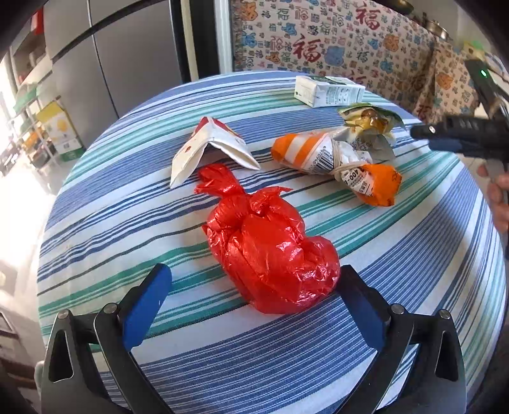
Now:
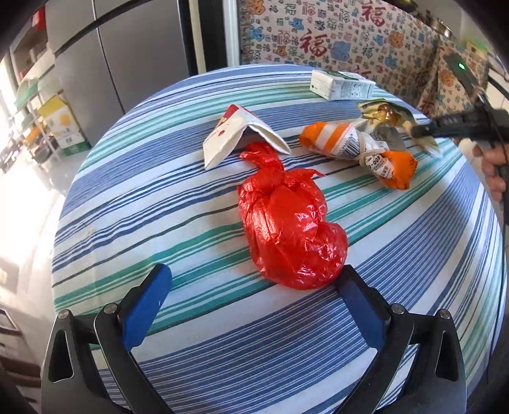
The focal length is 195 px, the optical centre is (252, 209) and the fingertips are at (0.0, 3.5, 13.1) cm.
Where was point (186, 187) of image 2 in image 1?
[151, 206]
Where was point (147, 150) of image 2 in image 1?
[124, 165]
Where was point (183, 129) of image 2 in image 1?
[160, 143]
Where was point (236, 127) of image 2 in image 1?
[199, 143]
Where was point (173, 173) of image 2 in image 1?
[141, 191]
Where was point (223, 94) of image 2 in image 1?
[205, 104]
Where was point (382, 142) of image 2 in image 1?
[364, 152]
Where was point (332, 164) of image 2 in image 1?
[305, 179]
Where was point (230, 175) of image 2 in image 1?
[193, 194]
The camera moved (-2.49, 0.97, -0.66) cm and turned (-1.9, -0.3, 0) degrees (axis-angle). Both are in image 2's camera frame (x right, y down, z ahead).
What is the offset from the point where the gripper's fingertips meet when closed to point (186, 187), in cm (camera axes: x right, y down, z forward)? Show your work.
In image 1: (151, 206)
Lens distortion: too large to triangulate
Depth ≈ 13.8 cm
Right of the camera ≈ -4.9 cm
Down from the camera ≈ -1.6 cm
Offset = (right, down, depth) - fingertips = (-4.9, -1.6, 13.8) - (0.0, 3.5, 13.1) = (-4.9, -5.1, 0.7) cm
Between the fingers? no
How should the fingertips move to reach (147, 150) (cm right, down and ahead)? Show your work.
In image 1: (124, 165)
Lens distortion: too large to triangulate
Depth ≈ 16.7 cm
Right of the camera ≈ -10.5 cm
Down from the camera ≈ -5.8 cm
Offset = (right, down, depth) - fingertips = (-10.5, -5.8, 16.7) - (0.0, 3.5, 13.1) = (-10.5, -9.3, 3.6) cm
Between the fingers? no
